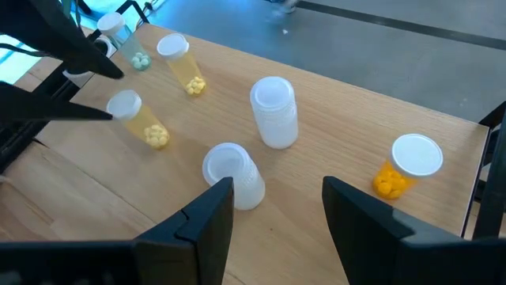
Please estimate how far the white bottle at column 247, row 184 lies ahead of the gripper tips along its pointing axis. 2.1 in
Looking at the image, is the white bottle at column 247, row 184 situated on the gripper's left or right? left
Align with the orange bottle at column 407, row 161: left or right? right
Distance from the jaw tips to the orange bottle at column 407, row 161 along the approach axis? 1.4 in
